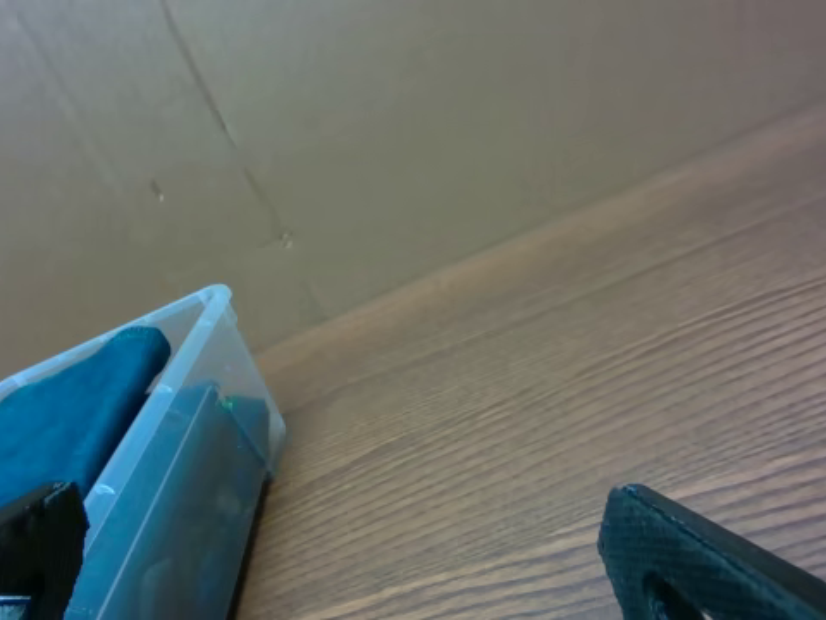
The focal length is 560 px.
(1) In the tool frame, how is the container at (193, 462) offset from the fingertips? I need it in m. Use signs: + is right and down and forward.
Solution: -0.094, 0.161, 0.204
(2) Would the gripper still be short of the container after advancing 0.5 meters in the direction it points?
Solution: no
